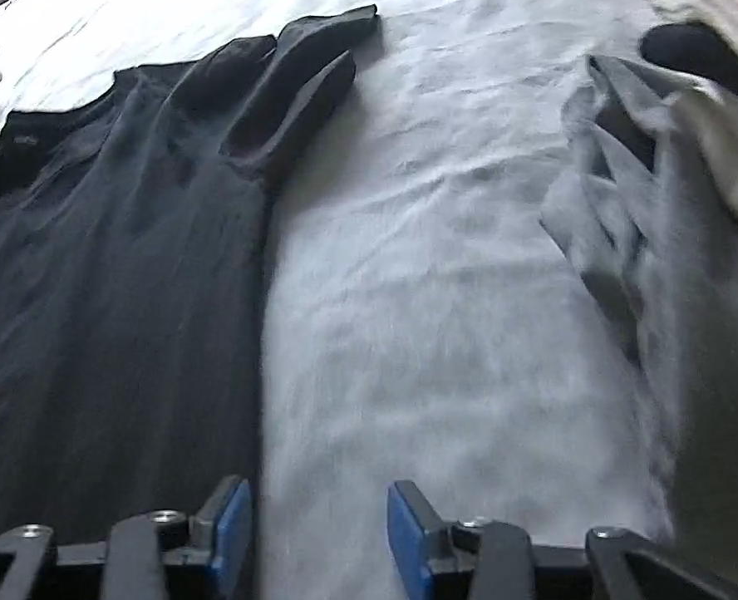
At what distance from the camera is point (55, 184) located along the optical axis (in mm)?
384

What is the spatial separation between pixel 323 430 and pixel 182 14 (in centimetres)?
52.0

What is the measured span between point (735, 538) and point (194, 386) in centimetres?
18.4

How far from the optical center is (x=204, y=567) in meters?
0.09

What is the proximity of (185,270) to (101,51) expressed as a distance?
1.453 ft

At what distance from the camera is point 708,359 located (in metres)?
0.12

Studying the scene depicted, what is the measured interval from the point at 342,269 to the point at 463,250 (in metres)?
0.05

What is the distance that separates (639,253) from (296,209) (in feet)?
0.56

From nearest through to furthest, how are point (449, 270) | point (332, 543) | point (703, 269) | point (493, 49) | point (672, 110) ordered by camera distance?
point (703, 269), point (672, 110), point (332, 543), point (449, 270), point (493, 49)

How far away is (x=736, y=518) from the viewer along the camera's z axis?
4.69 inches

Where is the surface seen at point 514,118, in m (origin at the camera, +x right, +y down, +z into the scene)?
(0.069, -0.086, 0.278)

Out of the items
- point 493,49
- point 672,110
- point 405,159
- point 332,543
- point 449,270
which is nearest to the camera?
point 672,110

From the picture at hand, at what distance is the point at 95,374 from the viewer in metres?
0.24

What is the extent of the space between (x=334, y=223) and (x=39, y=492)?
0.17 meters

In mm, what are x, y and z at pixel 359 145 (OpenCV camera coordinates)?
(-4, -76, 300)

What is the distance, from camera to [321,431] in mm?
196

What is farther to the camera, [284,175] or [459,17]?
[459,17]

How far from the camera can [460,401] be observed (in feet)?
0.62

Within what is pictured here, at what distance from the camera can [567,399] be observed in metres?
0.18

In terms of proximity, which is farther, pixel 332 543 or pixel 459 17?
pixel 459 17

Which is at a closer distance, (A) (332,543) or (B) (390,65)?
(A) (332,543)

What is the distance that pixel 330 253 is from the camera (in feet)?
0.83

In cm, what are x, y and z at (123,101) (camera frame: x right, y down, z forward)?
(-18.2, -15.3, 42.6)
